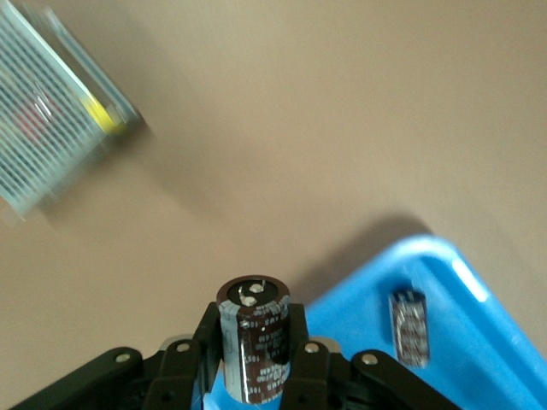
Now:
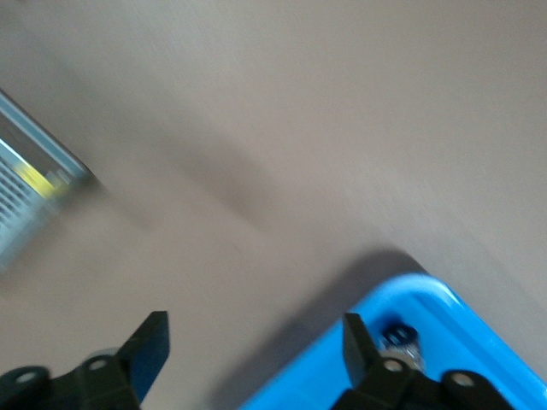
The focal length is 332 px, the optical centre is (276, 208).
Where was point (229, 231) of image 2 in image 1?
[260, 183]
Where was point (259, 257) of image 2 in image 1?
[285, 210]
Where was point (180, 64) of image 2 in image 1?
[233, 23]
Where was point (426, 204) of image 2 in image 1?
[445, 175]
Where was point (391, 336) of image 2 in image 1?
[400, 295]
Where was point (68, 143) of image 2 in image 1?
[124, 88]
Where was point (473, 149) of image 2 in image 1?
[494, 126]
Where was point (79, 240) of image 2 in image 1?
[124, 178]
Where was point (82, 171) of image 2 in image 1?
[134, 113]
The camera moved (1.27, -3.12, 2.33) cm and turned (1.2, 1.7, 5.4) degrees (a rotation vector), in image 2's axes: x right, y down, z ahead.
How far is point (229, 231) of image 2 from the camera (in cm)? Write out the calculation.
In image 1: (260, 183)
Lens distortion: small
Corrected for the turn = (260, 183) rotated by (-1.2, -1.7, -5.4) degrees = (248, 192)
Shift in y = 192 − 231 = -39 px
Pixels from centre = 192 − 208 = -16 px
Depth = (focal length × move down − pixels from centre × move ahead) ÷ shift = (332 × (-3.12) − (-16) × 2.33) ÷ (-39) = (-1035.84 − (-37.28)) ÷ (-39) = -998.56 ÷ (-39) = 25.6 cm
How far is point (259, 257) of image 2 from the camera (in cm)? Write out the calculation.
In image 1: (285, 210)
Lens distortion: small
Corrected for the turn = (285, 210) rotated by (-1.2, -1.7, -5.4) degrees = (276, 217)
Shift in y = 217 − 257 = -40 px
Pixels from centre = 217 − 208 = 9 px
Depth = (focal length × move down − pixels from centre × move ahead) ÷ shift = (332 × (-3.12) − 9 × 2.33) ÷ (-40) = (-1035.84 − 20.97) ÷ (-40) = -1056.81 ÷ (-40) = 26.4 cm
